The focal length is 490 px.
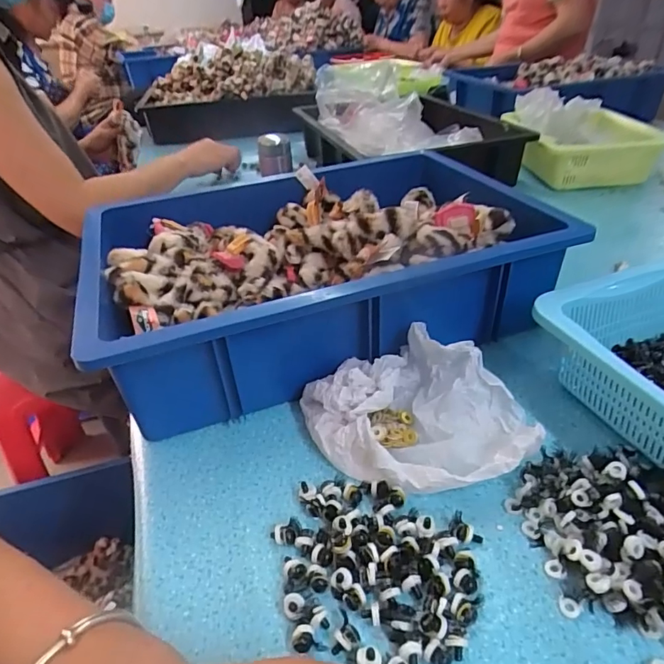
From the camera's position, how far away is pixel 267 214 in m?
0.64

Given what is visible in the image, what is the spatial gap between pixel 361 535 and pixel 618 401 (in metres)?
0.22

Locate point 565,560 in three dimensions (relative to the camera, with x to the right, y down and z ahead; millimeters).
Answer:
(146, 143, 305)

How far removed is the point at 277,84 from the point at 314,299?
1.13m

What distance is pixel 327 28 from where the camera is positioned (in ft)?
6.98

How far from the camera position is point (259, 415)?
43.4cm

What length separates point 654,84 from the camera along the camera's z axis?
127.6 cm

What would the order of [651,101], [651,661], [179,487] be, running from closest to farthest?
[651,661]
[179,487]
[651,101]

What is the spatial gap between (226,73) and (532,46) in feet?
4.78

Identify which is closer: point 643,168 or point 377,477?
point 377,477

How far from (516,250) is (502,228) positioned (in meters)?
0.06

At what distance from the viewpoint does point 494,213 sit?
0.48m

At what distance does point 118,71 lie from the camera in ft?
7.29

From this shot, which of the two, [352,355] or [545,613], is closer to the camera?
[545,613]

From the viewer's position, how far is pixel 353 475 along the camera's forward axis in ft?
1.21

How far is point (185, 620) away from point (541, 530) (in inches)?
9.28

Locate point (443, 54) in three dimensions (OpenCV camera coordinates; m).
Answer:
(0.577, -1.439, 2.537)

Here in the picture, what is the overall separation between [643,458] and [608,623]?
136 mm

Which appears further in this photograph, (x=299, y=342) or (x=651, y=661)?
(x=299, y=342)

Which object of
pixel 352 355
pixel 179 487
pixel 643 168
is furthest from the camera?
pixel 643 168

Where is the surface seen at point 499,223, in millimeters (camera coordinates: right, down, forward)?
(163, -105, 476)

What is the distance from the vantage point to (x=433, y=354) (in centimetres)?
41.5

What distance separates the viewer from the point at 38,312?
0.83 metres
